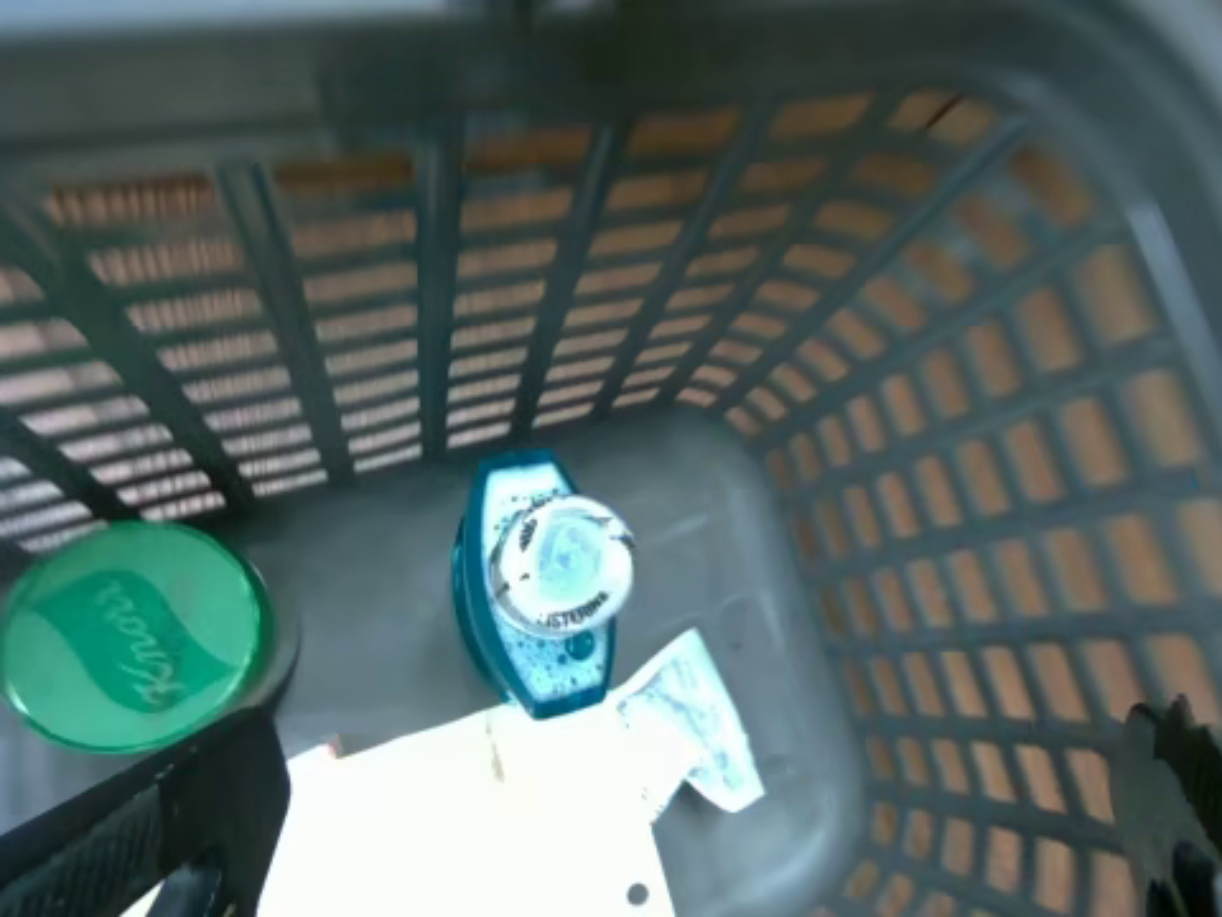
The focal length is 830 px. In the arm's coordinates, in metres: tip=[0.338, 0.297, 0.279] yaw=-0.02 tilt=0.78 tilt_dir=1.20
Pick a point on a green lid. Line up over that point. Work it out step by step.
Green lid: pixel (133, 638)
Going straight down, the gripper lands at: (535, 712)
Offset right in the picture: about -0.107 m
Offset up in the picture: about 0.018 m
Picture right, in the arm's axes = (cos(yaw), sin(yaw)) = (cos(-0.02), sin(-0.02)) = (1.000, -0.020)
Picture up, in the arm's axes = (-sin(yaw), cos(yaw)) = (0.020, 1.000)
Move = offset right * picture right + offset up * picture up = -0.107 * (1.000, -0.020) + 0.018 * (0.020, 1.000) = (-0.107, 0.020) m
New position = tip + move = (0.338, 0.297) + (-0.107, 0.020) = (0.231, 0.317) m
Length of the move = sqrt((-0.107)^2 + 0.020^2) = 0.109 m
Lined up before the move (within 0.02 m)? 0.109 >= 0.02, so no
